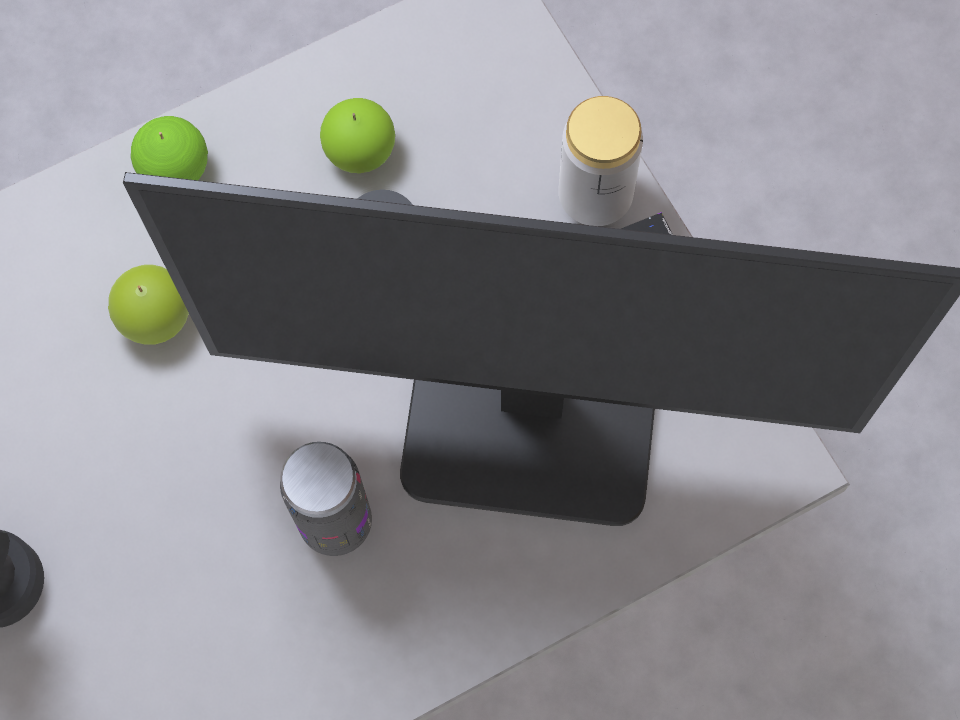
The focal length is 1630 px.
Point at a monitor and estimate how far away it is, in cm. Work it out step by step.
Location: (539, 330)
Endpoints: (197, 329), (878, 407)
Size in the image = √((878 − 197)² + (407 − 329)²) = 685 px
Actual size ≈ 55.3 cm
Depth = focal length × actual size / size in the image = 1630 × 55.3 / 685 = 131.6 cm
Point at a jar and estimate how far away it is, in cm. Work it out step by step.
Location: (600, 160)
Endpoints: (561, 157), (638, 163)
Size in the image = √((638 − 561)² + (163 − 157)²) = 77 px
Actual size ≈ 6.8 cm
Depth = focal length × actual size / size in the image = 1630 × 6.8 / 77 = 143.9 cm
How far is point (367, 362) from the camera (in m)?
1.358
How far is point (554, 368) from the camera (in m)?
1.311
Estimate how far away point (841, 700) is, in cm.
210.9
